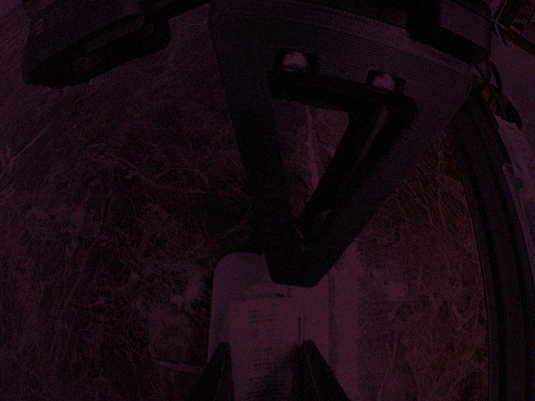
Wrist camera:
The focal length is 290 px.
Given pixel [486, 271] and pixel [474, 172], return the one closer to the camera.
Pixel [486, 271].
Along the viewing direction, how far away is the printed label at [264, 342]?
8.9 cm.
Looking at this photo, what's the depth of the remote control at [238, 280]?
11.3 cm.
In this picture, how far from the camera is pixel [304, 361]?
7.9 cm.
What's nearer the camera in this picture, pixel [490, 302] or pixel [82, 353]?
Pixel [82, 353].
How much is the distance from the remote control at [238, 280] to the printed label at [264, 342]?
3.0 cm.
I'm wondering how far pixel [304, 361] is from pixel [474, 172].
19.3 cm.
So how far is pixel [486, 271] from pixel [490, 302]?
2.0 cm.
